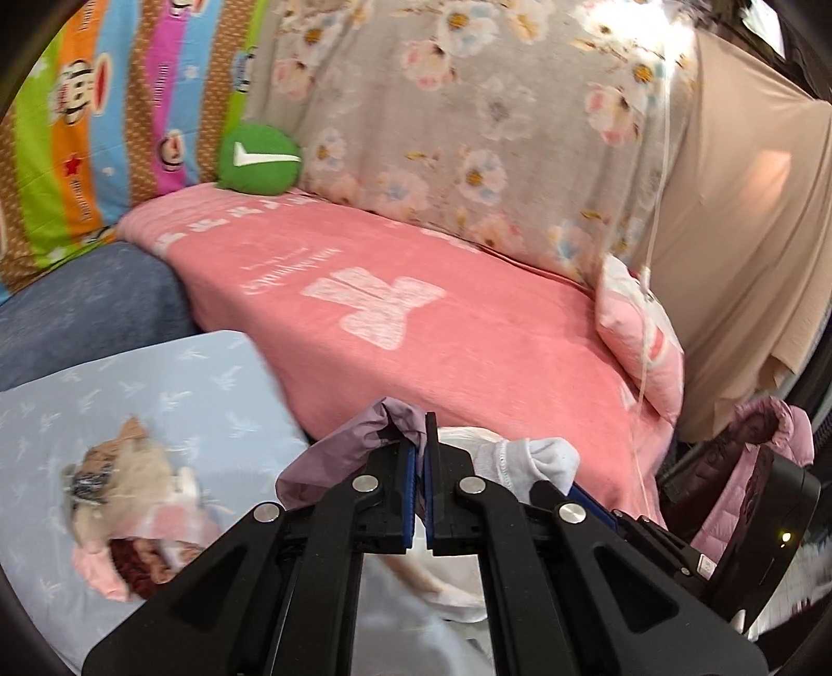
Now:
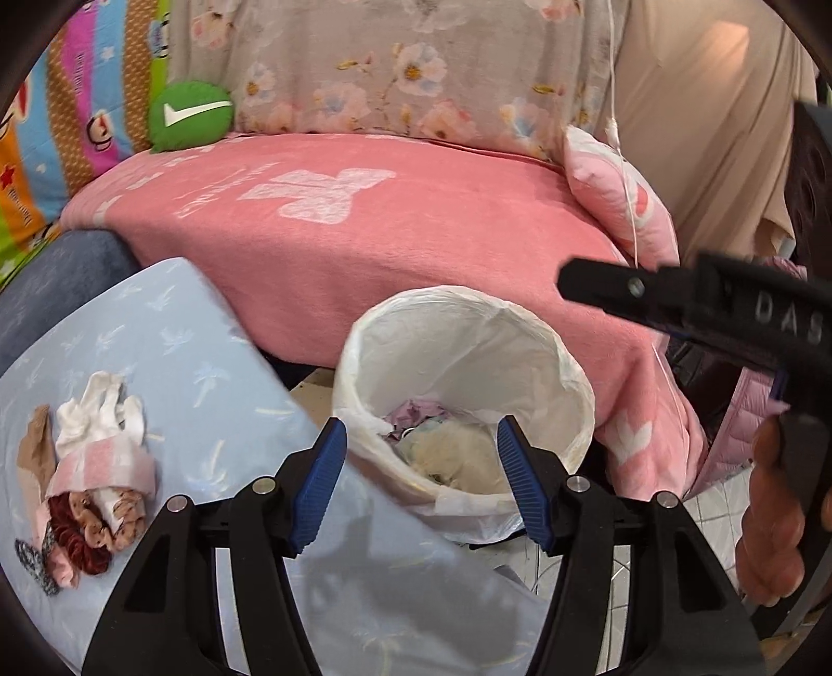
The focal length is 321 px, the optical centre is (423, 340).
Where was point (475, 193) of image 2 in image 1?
[511, 326]
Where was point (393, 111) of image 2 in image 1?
[450, 211]
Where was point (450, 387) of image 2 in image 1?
hidden
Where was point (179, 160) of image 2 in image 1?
[243, 210]
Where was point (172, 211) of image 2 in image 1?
[239, 283]
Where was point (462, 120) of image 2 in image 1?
[511, 233]
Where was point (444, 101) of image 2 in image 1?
[499, 212]
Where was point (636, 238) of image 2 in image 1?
[645, 378]
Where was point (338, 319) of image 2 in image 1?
hidden
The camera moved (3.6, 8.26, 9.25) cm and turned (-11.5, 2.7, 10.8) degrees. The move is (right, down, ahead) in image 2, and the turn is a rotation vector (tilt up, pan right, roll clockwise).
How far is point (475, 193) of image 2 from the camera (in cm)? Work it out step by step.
Match in image 1: (511, 326)
Lens distortion: too large to triangulate
Depth by eye: about 55.1 cm
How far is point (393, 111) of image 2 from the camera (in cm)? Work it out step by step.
Match in image 1: (450, 211)
Lens distortion: too large to triangulate
Depth by eye: about 78.7 cm
